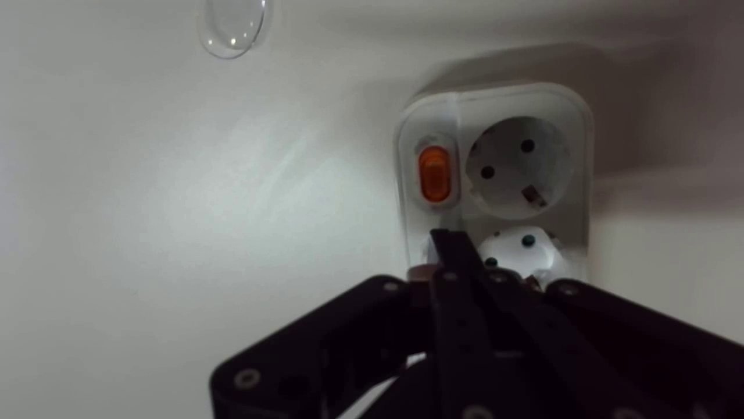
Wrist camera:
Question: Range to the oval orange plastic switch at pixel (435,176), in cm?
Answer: 16.6cm

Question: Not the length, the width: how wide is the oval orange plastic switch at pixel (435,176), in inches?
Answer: 0.5in

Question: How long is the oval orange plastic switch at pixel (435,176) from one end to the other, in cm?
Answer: 2.3cm

